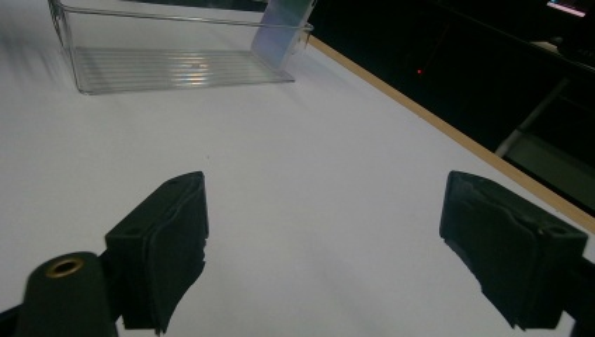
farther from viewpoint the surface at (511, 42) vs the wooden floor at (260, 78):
Not in view.
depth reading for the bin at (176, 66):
352 mm.
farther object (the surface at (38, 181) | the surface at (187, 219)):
The surface at (38, 181).
